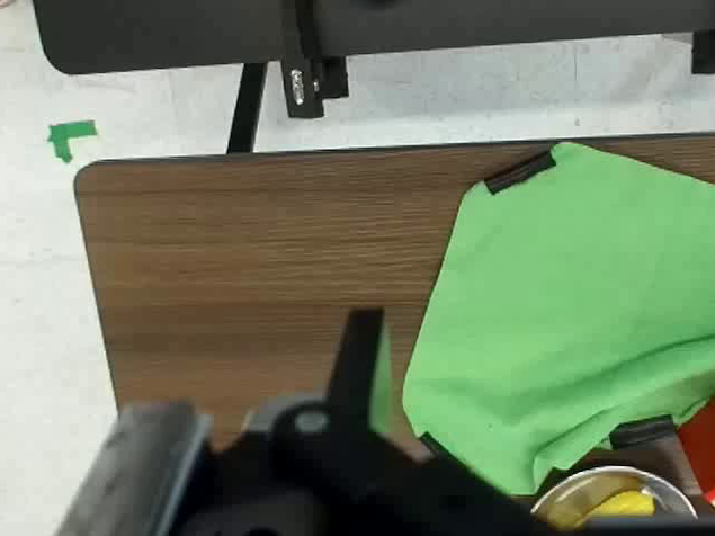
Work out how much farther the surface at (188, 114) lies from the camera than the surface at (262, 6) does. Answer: 2.5 feet
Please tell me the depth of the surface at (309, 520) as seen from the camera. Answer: 0.4 feet
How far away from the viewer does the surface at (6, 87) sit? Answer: 4.2 feet
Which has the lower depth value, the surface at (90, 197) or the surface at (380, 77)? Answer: The surface at (90, 197)
